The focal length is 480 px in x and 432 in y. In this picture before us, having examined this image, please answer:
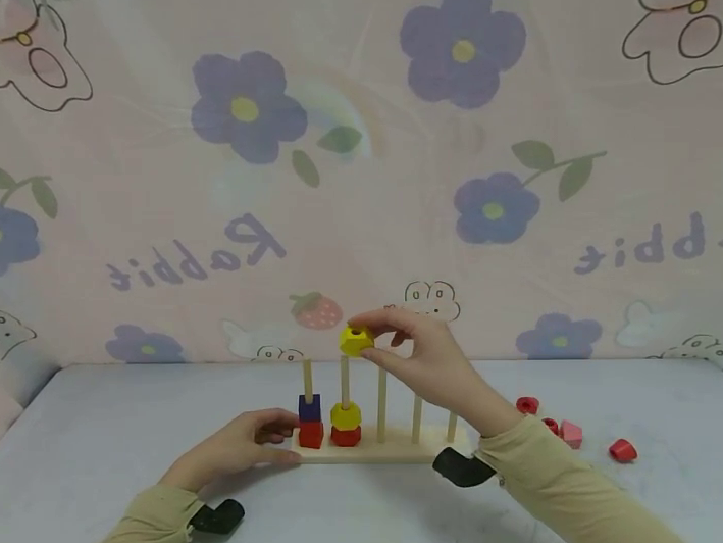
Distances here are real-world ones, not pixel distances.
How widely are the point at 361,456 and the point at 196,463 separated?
7.46 inches

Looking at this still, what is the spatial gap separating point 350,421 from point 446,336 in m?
0.19

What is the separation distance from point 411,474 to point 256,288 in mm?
316

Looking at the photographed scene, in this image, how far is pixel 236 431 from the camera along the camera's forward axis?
1.692 feet

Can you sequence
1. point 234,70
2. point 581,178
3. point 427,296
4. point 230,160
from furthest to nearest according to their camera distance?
point 427,296 → point 581,178 → point 230,160 → point 234,70

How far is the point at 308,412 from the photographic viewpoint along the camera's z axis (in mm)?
536

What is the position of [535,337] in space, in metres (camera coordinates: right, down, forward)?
(0.255, 0.109, 0.711)

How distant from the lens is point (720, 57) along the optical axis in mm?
482

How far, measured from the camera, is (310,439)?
0.55m

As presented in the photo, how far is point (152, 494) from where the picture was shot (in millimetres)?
425

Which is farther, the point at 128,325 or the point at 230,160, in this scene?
the point at 128,325

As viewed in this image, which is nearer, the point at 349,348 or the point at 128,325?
the point at 349,348

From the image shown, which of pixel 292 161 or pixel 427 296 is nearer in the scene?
pixel 292 161

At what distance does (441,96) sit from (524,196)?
16.9cm

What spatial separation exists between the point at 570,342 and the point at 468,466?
1.241ft

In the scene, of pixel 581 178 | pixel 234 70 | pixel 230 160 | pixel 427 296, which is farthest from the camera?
pixel 427 296

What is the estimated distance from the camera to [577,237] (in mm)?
621

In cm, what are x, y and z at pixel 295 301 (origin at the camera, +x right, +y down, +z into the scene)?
(-9.1, 4.7, 65.0)

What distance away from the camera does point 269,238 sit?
581 millimetres

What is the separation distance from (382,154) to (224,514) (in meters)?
0.45

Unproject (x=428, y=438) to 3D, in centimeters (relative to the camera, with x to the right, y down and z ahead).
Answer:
(8.1, 22.4, 56.9)

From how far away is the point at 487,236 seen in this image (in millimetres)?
616

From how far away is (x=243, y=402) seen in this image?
690 mm
